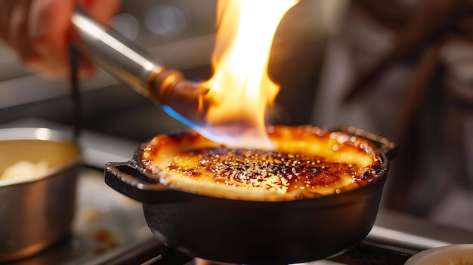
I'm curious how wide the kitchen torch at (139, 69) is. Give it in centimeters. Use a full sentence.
The kitchen torch at (139, 69) is approximately 2.0 centimeters in width.
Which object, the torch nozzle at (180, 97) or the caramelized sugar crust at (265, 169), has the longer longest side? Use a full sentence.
Setting the torch nozzle at (180, 97) against the caramelized sugar crust at (265, 169), the bigger one is the caramelized sugar crust.
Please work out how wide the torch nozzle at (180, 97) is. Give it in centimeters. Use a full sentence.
The torch nozzle at (180, 97) is approximately 2.1 centimeters in width.
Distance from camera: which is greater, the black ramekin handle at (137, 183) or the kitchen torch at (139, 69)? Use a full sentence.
Of the black ramekin handle at (137, 183) and the kitchen torch at (139, 69), the one farther from the camera is the kitchen torch.
